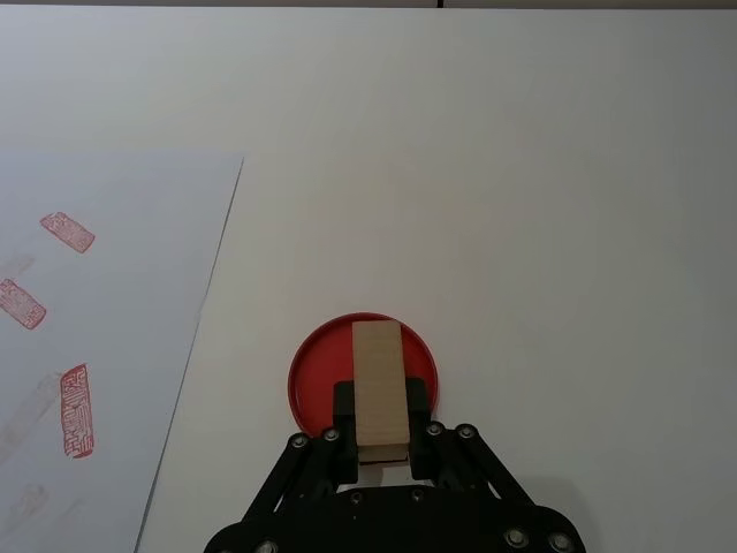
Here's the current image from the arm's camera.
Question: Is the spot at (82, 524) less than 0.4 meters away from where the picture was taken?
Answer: yes

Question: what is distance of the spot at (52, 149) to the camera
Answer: approximately 29 centimeters

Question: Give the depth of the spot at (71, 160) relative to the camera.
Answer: approximately 28 centimeters

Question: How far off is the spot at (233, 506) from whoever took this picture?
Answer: approximately 18 centimeters

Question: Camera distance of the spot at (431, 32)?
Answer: approximately 33 centimeters

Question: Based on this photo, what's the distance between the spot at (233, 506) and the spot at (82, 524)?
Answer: approximately 6 centimeters

